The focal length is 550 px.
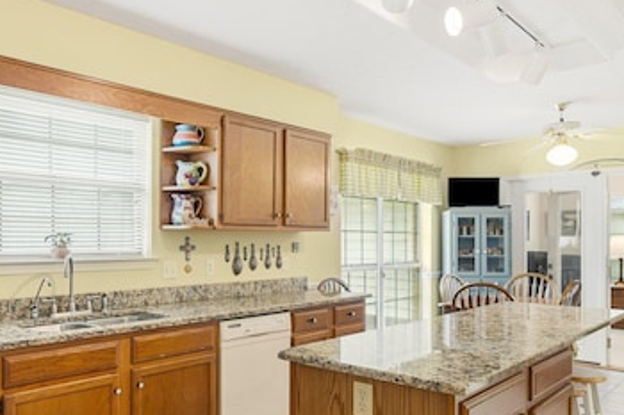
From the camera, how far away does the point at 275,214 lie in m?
3.86

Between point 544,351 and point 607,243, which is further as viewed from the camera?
point 607,243

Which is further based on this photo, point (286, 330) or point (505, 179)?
point (505, 179)

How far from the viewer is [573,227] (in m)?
6.42

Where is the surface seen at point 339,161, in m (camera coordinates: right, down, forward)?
(0.23, -0.42, 5.24)

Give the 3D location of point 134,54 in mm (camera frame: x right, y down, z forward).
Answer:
(-1060, -904, 3226)

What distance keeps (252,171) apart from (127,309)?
1.23m

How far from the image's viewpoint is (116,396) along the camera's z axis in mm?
2460

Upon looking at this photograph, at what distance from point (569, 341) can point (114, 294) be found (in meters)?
2.29

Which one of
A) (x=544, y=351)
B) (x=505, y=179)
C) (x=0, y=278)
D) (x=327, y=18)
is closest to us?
(x=544, y=351)

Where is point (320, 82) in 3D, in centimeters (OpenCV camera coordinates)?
(4, -95, 435)

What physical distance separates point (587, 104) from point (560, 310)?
2.68 m

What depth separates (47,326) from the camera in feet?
8.03

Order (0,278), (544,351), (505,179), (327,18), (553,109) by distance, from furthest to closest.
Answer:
(505,179) → (553,109) → (327,18) → (0,278) → (544,351)

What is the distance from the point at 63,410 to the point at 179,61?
220cm

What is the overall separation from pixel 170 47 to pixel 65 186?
110 cm

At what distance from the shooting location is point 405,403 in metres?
1.70

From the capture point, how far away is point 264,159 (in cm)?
381

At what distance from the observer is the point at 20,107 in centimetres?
280

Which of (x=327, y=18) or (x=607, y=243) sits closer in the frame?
(x=327, y=18)

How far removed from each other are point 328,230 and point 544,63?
6.16 ft

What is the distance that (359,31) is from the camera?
3.36 m

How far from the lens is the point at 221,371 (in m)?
2.99
